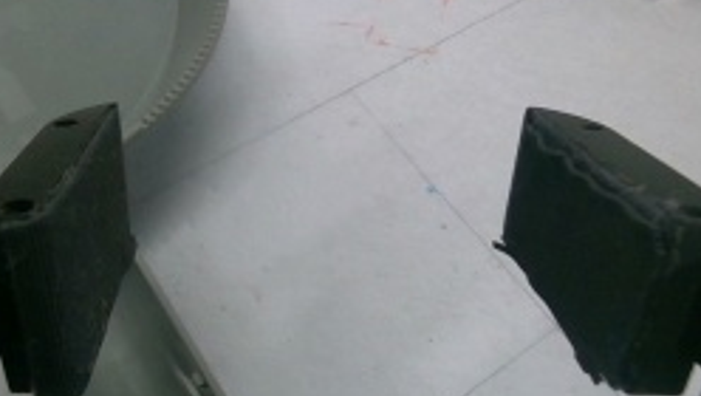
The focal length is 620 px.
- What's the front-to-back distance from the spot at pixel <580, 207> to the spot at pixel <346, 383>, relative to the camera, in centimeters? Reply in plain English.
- Relative to the spot at pixel <580, 207>, the spot at pixel <346, 383> is further back by 5.7 centimeters.
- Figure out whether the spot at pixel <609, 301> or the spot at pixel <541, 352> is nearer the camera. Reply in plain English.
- Between the spot at pixel <541, 352> and the spot at pixel <609, 301>, the one that comes first in depth is the spot at pixel <609, 301>.
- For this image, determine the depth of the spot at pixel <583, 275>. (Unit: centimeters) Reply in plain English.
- The spot at pixel <583, 275> lies at roughly 9.7 centimeters from the camera.
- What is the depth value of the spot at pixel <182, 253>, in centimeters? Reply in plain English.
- The photo places the spot at pixel <182, 253> at a depth of 16.5 centimeters.
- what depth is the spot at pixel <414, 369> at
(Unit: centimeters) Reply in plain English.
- The spot at pixel <414, 369> has a depth from the camera of 15.7 centimeters.
